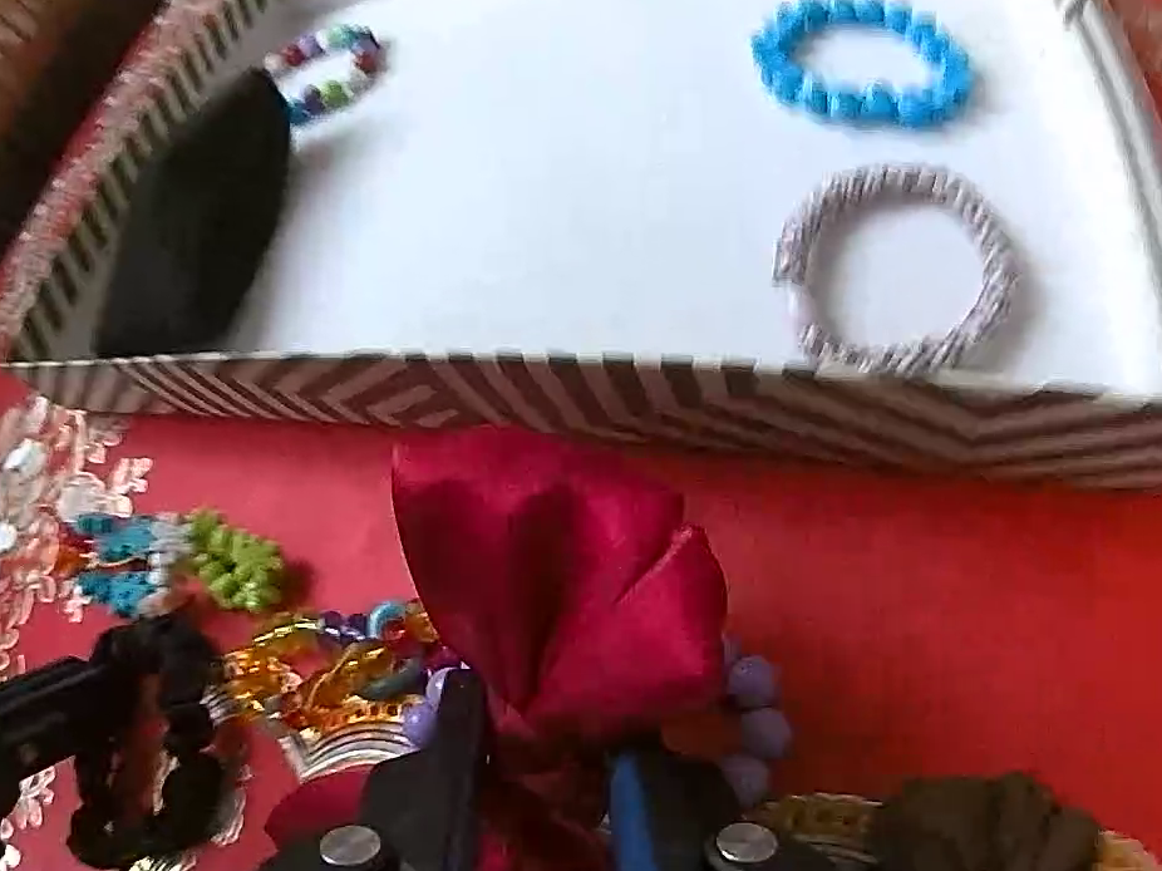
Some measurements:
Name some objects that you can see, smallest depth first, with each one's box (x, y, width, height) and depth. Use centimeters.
multicolored beaded bracelet: [220, 600, 238, 142]; 16.4 cm
multicolored beaded bracelet: [54, 508, 232, 111]; 20.4 cm
black fabric pouch: [95, 69, 197, 289]; 21.7 cm
multicolored beaded bracelet: [265, 24, 120, 103]; 26.4 cm

